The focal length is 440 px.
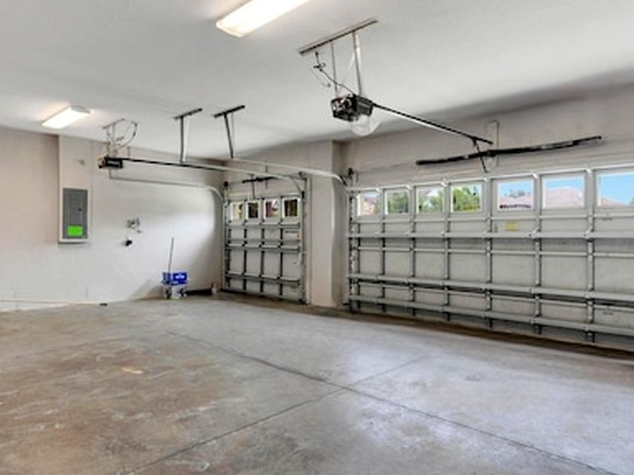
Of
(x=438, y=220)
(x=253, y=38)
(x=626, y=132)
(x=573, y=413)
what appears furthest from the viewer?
(x=438, y=220)

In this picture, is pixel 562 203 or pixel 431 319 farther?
pixel 431 319

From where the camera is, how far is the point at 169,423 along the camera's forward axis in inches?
115

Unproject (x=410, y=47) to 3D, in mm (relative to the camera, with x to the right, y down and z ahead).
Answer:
(804, -1630, 3682)

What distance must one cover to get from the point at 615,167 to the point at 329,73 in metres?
3.41

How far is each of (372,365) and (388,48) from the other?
9.53 ft

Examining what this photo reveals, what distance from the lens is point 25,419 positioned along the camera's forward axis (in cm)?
298

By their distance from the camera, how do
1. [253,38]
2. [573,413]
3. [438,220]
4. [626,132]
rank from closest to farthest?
[573,413] → [253,38] → [626,132] → [438,220]

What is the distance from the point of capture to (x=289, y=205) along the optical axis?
876 cm

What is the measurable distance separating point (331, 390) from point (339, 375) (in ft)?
1.30

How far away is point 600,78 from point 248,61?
140 inches

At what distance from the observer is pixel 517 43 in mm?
3582

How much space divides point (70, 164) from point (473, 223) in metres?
6.74

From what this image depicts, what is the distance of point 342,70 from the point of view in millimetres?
4243

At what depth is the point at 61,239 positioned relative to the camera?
7639mm

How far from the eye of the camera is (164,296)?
8938 millimetres

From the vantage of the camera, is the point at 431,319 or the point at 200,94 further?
the point at 431,319

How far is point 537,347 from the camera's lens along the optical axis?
4924mm

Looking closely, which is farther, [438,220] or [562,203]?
[438,220]

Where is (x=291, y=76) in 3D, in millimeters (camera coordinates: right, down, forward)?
(-251, -1646, 4461)

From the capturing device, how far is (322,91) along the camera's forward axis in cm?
494

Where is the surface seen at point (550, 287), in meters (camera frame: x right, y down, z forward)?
(2.91, 0.62, 5.30)

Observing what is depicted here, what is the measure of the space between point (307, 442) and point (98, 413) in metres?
1.52
